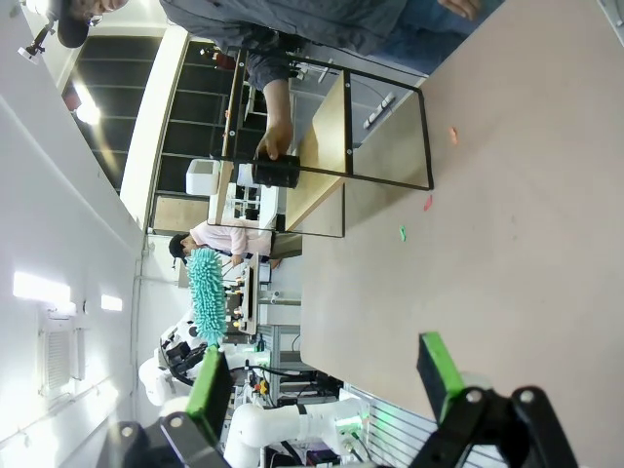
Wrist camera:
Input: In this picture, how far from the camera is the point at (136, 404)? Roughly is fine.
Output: ~4.9m
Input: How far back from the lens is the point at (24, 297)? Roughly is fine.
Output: ~2.0m
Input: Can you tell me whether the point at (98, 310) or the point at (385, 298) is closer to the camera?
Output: the point at (385, 298)
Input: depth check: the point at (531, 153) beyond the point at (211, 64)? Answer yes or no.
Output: no
